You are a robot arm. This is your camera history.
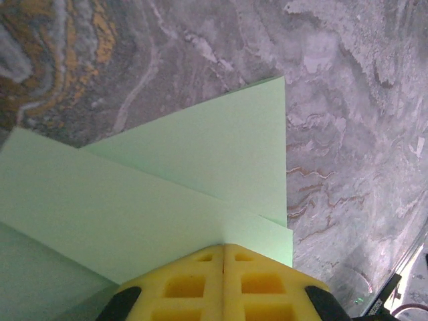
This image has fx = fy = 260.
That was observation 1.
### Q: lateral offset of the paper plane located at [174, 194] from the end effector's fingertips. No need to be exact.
13 millimeters left

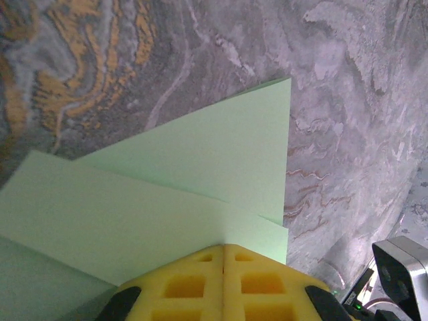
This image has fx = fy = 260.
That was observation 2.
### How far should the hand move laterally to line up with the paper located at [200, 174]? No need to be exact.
6 millimeters left

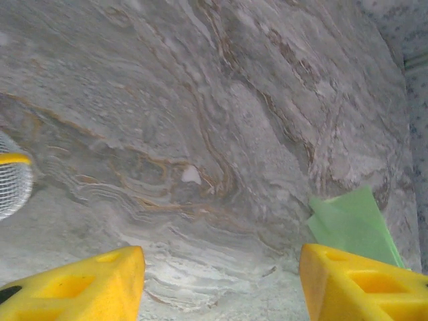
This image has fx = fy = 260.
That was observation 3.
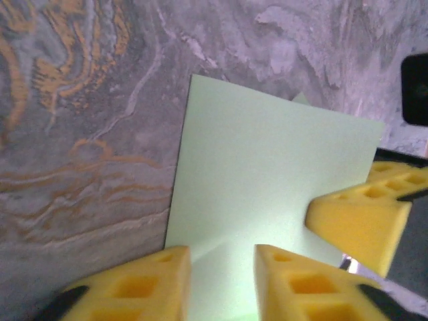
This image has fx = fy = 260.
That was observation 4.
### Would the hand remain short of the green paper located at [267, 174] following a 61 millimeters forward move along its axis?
nope

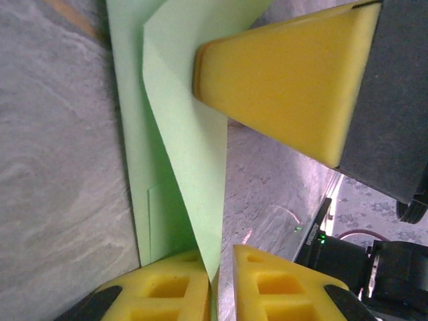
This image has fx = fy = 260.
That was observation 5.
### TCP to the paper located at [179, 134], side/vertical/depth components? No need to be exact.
11 millimeters left; 49 millimeters up; 5 millimeters back

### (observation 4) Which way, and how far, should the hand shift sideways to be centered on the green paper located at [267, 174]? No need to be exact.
20 millimeters right

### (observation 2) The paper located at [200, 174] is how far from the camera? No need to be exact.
around 72 millimeters

